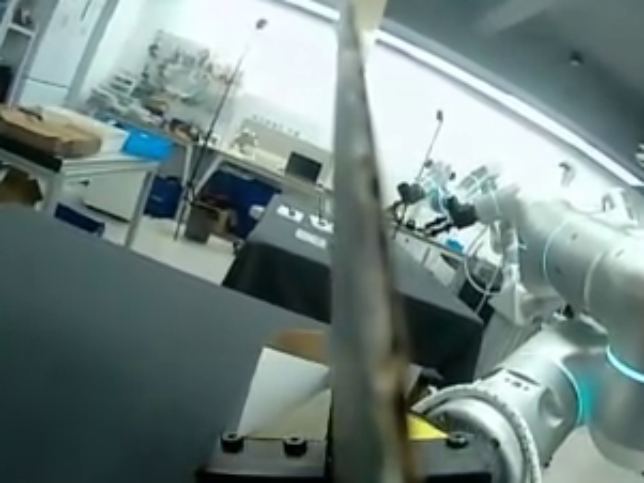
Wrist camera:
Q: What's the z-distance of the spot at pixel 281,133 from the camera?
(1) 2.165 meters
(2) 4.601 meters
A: 2
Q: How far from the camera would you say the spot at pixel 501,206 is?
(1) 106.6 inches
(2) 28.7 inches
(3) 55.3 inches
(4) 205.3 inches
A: 3
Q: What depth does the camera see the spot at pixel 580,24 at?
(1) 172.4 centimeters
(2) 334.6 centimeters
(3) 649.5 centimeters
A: 2
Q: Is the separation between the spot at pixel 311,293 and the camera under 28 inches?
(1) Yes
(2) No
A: 2
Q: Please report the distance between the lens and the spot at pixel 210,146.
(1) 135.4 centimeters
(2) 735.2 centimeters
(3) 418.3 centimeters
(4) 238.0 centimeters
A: 3
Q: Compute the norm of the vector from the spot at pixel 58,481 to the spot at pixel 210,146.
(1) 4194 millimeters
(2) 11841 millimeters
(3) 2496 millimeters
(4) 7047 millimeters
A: 1
